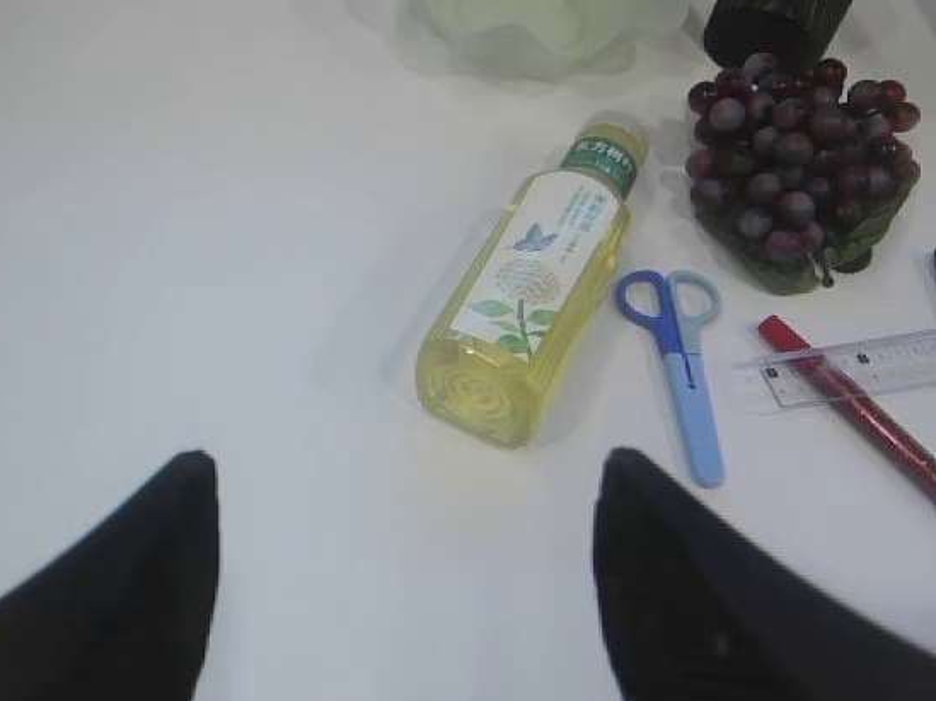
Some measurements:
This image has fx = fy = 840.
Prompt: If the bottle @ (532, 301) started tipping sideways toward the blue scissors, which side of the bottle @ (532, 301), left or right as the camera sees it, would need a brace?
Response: right

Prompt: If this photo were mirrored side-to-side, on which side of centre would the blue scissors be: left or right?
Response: left

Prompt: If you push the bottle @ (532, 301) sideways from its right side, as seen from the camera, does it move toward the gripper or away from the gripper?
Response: toward the gripper

